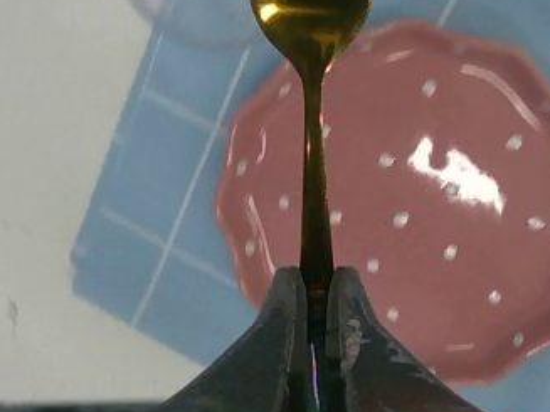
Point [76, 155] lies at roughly 399 mm from the camera.
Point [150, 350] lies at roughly 435 mm from the camera.
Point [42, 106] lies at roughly 394 mm from the camera.
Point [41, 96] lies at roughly 392 mm from the camera.
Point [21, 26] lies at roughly 380 mm from the camera.
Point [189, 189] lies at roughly 381 mm from the camera.
